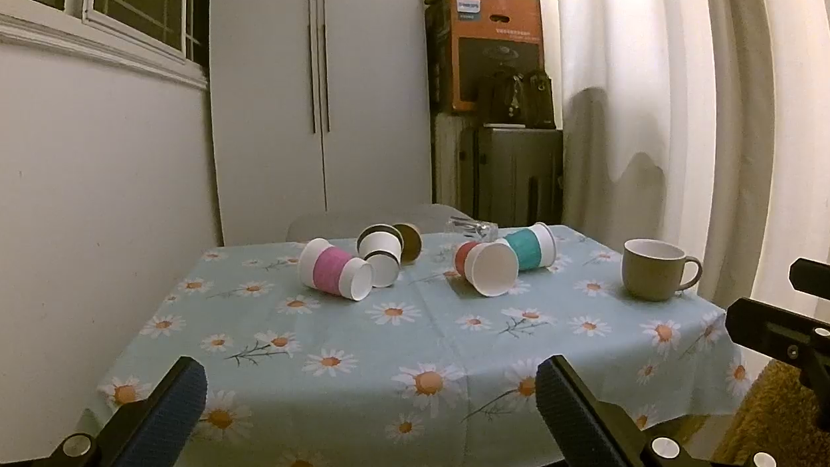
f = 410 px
Which side of the photo is the beige mug on, right or left?
=> Right
In image coordinates where x increases rightward, what sign, negative or positive, does the horizontal displacement from the pink-banded paper cup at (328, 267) to the beige mug have?
=> Positive
